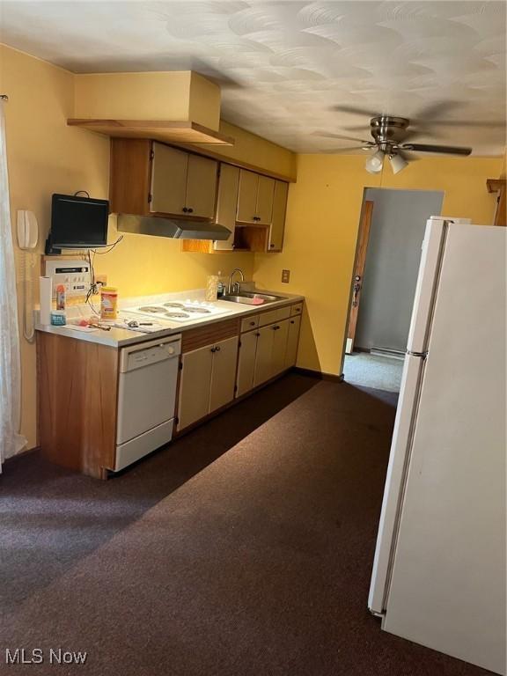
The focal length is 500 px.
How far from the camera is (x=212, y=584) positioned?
2.26 m

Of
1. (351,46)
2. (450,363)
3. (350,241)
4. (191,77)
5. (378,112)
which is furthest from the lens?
(350,241)

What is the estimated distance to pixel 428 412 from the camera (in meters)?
1.94

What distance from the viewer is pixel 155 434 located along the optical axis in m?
3.30

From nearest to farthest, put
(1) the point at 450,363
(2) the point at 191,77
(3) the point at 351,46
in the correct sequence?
(1) the point at 450,363, (3) the point at 351,46, (2) the point at 191,77

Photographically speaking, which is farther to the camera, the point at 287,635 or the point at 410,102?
the point at 410,102

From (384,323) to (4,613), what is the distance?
20.3ft

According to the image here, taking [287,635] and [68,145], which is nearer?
[287,635]

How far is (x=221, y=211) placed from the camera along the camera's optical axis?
421 cm

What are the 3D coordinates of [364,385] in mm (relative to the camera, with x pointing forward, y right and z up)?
(5578, 1251, -529)

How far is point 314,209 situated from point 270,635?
14.4 feet

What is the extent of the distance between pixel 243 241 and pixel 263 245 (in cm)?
26

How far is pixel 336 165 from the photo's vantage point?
5.28 meters

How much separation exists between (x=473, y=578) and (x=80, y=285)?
8.91ft

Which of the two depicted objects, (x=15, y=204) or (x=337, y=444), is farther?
(x=337, y=444)

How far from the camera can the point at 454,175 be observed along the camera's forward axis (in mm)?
4875

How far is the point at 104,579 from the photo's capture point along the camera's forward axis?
2.21 meters

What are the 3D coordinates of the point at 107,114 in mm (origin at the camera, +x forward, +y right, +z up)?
(3057, -897, 1374)

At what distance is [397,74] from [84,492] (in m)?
2.88

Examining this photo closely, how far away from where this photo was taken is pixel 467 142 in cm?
412

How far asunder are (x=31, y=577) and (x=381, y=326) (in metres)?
5.98

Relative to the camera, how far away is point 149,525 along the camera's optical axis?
262cm

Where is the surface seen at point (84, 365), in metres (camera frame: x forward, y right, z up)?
(2.98, -1.02, -0.17)
